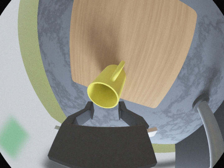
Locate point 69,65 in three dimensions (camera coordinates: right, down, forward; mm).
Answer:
(-165, -73, 279)

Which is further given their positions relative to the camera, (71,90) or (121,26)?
(71,90)

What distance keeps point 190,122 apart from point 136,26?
509mm

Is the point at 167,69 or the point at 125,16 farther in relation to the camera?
the point at 167,69

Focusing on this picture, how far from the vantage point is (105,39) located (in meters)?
0.194

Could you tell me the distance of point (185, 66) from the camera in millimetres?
160

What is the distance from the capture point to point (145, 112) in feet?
0.973

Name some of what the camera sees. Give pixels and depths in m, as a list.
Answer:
- mug (103, 91): 0.230 m

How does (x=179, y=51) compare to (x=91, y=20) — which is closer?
(x=179, y=51)

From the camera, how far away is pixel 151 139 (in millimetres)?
427

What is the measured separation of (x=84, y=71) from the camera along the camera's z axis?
27.4 centimetres

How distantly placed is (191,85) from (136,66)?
0.663 feet

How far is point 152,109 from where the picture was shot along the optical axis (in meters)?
0.278

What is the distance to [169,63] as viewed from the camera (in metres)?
0.175

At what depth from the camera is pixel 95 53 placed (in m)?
0.226

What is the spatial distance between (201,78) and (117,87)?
28.6 centimetres

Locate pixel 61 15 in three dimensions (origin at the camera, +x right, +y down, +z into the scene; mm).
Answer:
(-174, -238, 172)

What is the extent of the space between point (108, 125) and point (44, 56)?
525 millimetres
